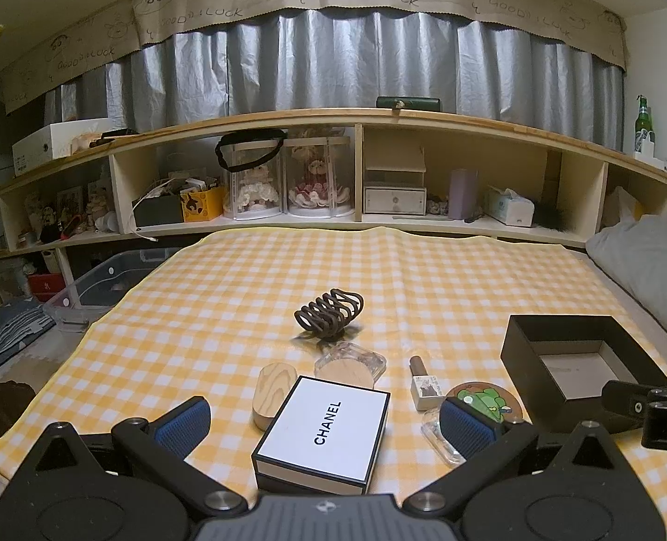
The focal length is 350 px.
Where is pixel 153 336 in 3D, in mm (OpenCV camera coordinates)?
(-270, 92, 468)

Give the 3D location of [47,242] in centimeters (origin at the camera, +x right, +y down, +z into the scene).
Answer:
(-104.0, -14.6, 96.3)

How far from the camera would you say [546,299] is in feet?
1.911

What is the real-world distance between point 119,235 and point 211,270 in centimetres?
50.3

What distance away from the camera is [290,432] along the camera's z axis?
0.894 feet

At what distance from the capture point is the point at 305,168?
943mm

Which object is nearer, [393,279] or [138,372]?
[138,372]

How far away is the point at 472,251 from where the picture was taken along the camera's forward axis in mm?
766

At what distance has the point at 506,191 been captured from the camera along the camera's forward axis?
892mm

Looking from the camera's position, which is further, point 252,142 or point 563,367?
point 252,142

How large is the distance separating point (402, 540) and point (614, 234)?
0.996m

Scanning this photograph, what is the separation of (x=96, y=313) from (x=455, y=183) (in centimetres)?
93.1

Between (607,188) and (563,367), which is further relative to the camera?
(607,188)

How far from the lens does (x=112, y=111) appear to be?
41.37 inches

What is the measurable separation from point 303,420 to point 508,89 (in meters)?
1.180

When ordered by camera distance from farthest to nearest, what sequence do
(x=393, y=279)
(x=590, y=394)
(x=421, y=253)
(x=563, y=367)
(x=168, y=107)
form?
(x=168, y=107)
(x=421, y=253)
(x=393, y=279)
(x=563, y=367)
(x=590, y=394)

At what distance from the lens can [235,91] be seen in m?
1.073

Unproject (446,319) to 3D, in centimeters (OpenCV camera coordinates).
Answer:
(18.2, 7.6, 54.0)

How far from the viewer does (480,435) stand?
98 mm

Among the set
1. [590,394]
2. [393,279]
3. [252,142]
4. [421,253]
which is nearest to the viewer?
[590,394]

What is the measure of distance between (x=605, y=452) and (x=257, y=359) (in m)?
0.426

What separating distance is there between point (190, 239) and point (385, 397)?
796 mm

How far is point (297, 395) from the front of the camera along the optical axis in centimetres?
31.8
